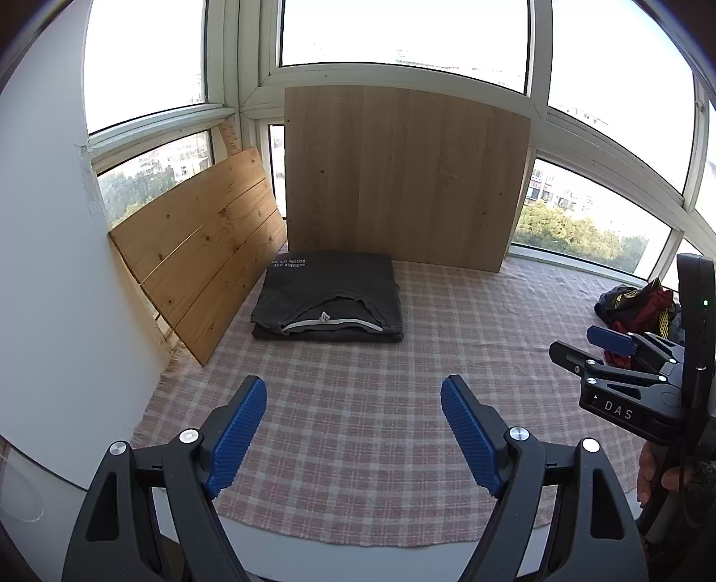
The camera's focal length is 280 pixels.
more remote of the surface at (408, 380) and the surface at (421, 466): The surface at (408, 380)
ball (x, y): No ball in view
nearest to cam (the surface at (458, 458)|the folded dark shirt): The surface at (458, 458)
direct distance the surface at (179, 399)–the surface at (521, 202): 984 mm
